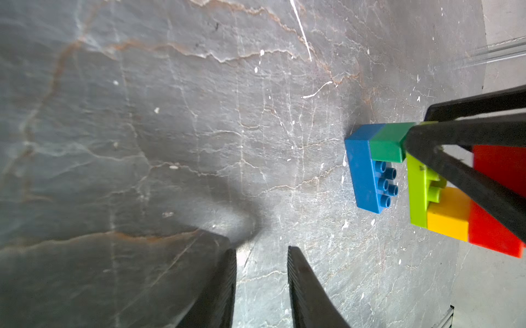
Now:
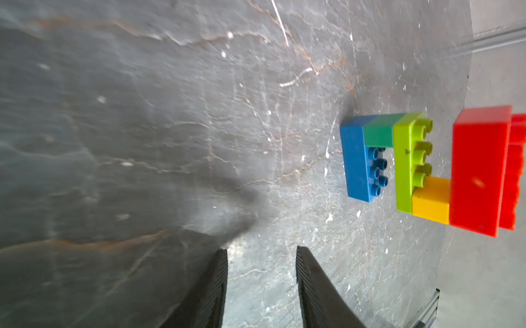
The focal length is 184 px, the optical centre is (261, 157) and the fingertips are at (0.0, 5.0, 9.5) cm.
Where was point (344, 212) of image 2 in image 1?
[359, 220]
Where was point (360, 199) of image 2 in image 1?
[370, 210]
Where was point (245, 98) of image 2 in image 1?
[272, 109]
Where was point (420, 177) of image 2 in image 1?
[435, 192]
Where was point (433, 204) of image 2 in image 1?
[450, 222]
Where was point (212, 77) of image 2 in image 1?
[246, 90]
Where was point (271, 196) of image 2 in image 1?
[292, 201]
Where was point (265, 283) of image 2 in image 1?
[285, 284]
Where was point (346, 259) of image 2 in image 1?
[360, 267]
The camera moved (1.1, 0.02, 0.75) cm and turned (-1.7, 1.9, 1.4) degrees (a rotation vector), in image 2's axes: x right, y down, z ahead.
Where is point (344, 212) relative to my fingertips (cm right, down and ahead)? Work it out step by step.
In image 1: (359, 220)
Lens distortion: small
Without the rotation = (359, 220) rotated by (1.7, -1.9, -1.4) degrees = (352, 211)
Parallax in x = 352 − 344 = 8 px, too small to triangulate
Depth ≈ 17.0 cm
Right of the camera ≈ 7.7 cm
Down from the camera ≈ 4.8 cm
From the fingertips = (right, down, depth) − fingertips = (7.7, 4.8, 17.0) − (0.0, 5.0, 9.5) = (7.7, -0.2, 7.5) cm
Between the fingers? no
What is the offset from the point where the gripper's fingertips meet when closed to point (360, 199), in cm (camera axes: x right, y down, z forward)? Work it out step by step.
In image 1: (370, 210)
Lens distortion: small
Without the rotation = (370, 210) rotated by (1.7, -1.9, -1.4) degrees = (362, 201)
Parallax in x = 362 − 360 = 2 px, too small to triangulate
Depth ≈ 16.2 cm
Right of the camera ≈ 8.7 cm
Down from the camera ≈ 3.5 cm
From the fingertips = (right, down, depth) − fingertips = (8.7, 3.5, 16.2) − (0.0, 5.0, 9.5) = (8.7, -1.5, 6.7) cm
Between the fingers? no
